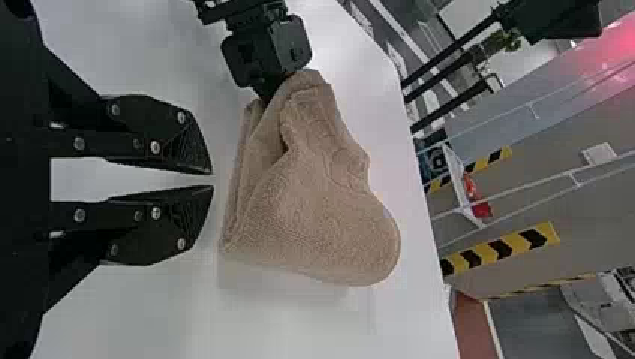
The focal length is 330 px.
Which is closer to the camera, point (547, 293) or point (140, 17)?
point (140, 17)

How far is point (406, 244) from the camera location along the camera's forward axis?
494 millimetres

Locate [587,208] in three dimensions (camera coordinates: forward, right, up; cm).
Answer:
(172.2, 141.9, -16.4)

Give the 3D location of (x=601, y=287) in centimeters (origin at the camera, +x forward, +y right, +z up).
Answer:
(534.2, 462.0, -182.3)

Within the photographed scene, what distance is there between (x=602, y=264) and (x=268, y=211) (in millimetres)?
2623

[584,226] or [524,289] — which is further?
[524,289]

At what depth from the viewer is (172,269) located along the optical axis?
0.239 m

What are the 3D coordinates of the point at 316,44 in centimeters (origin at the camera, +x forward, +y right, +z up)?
(60.1, -1.1, 24.9)

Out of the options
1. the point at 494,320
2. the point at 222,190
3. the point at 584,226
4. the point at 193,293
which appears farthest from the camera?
the point at 494,320

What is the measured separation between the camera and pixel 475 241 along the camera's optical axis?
207.7 centimetres

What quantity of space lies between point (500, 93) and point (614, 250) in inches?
49.86

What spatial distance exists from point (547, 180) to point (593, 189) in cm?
31.0

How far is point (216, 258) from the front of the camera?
268 mm

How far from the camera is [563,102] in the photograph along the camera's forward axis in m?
2.033

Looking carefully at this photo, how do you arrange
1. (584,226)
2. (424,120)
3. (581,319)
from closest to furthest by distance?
(584,226) → (424,120) → (581,319)

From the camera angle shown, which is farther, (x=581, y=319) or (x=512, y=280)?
(x=581, y=319)

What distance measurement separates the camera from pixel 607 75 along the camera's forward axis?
1.789 m

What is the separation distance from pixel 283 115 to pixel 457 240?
6.975ft

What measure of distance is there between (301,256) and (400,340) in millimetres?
198

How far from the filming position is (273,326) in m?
0.274

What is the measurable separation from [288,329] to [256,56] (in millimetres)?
259

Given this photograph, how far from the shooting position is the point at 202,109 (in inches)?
13.07

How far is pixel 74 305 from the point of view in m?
0.188
